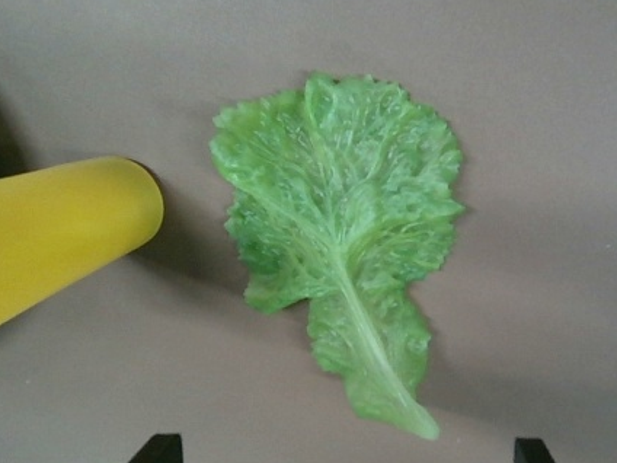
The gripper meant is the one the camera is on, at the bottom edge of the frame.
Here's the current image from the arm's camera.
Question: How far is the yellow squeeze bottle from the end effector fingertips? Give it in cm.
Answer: Around 13.0 cm to the yellow squeeze bottle.

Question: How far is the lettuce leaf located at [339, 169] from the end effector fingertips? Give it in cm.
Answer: Around 13.3 cm to the lettuce leaf.

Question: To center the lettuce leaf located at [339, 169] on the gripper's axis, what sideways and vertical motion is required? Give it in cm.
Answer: It's 1.2 cm left and 8.3 cm up.

